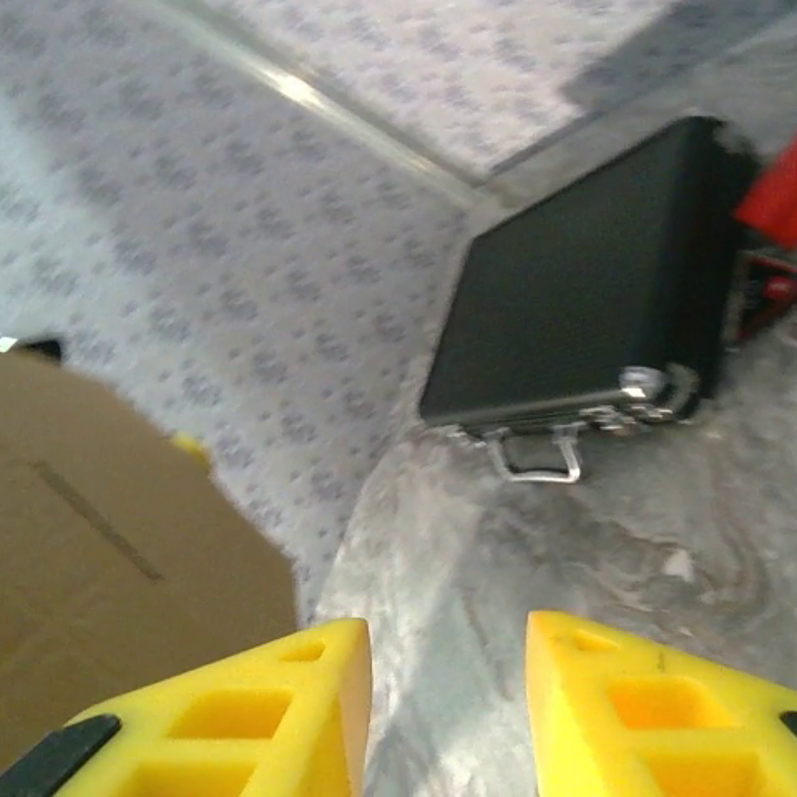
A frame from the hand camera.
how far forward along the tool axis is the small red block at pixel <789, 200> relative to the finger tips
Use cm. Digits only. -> 31.5
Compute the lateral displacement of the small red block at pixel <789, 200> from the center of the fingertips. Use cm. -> right by 20.0
